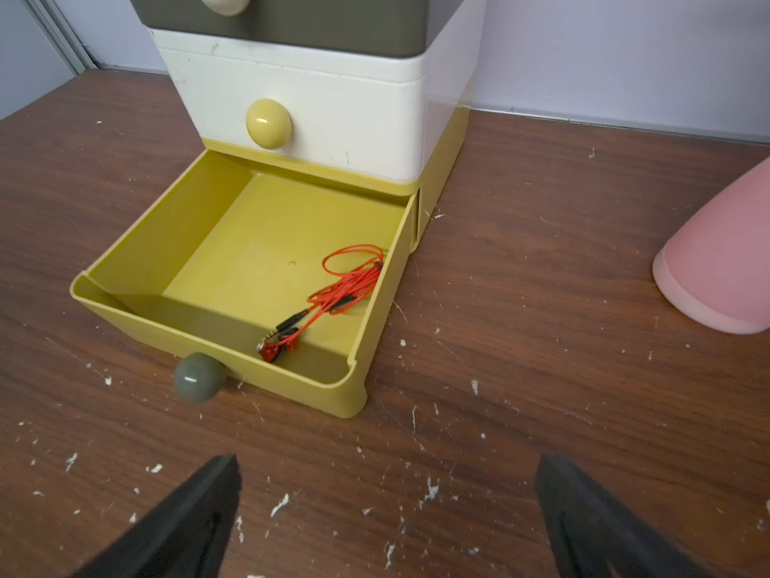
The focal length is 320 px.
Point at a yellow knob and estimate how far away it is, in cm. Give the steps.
Pixel: (268, 123)
Endpoints: (249, 133), (288, 114)
Size in the image = √((288 - 249)² + (133 - 114)²) = 43 px
True size ≈ 2.9 cm
Depth = focal length · true size / size in the image = 320 · 2.9 / 43 = 21.6 cm
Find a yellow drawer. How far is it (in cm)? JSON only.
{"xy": [213, 268], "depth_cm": 29.1}
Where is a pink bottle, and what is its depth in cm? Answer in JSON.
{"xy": [737, 269], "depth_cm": 21.0}
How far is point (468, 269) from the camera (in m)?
0.285
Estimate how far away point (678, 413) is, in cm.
21.1
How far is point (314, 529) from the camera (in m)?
0.184
